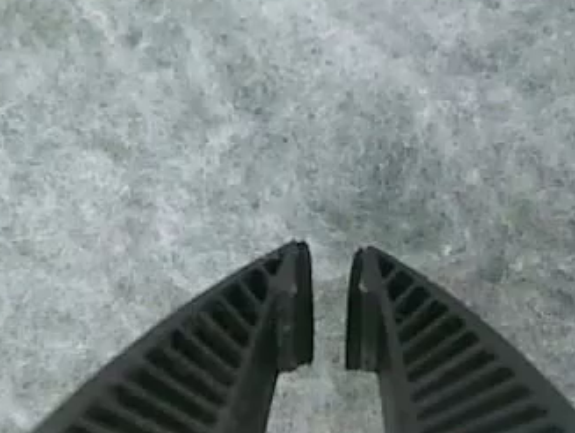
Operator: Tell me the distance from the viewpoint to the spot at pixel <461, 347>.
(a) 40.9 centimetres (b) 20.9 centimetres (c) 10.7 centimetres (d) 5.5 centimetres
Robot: (c)
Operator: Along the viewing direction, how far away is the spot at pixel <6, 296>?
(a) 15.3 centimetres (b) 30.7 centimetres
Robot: (a)
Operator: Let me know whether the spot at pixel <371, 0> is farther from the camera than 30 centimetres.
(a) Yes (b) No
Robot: (b)
